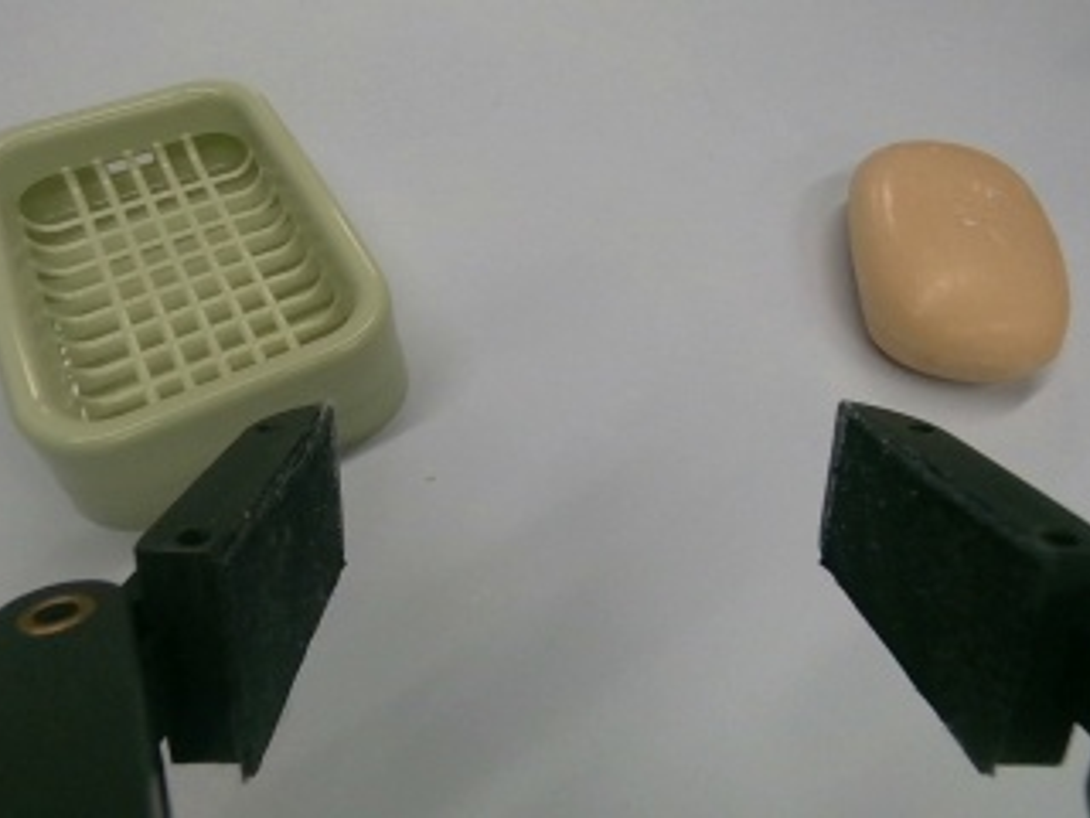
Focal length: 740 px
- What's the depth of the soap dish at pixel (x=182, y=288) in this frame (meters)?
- The distance between the lens and the soap dish at pixel (x=182, y=288) is 0.195 m.
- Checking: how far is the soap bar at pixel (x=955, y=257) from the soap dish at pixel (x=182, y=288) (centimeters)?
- A straight line from the soap bar at pixel (x=955, y=257) to the soap dish at pixel (x=182, y=288) would be 20.8 cm long.
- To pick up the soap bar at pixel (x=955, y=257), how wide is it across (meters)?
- Edge to edge, the soap bar at pixel (x=955, y=257) spans 0.056 m.
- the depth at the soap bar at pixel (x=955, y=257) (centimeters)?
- The camera is separated from the soap bar at pixel (x=955, y=257) by 20.0 cm.
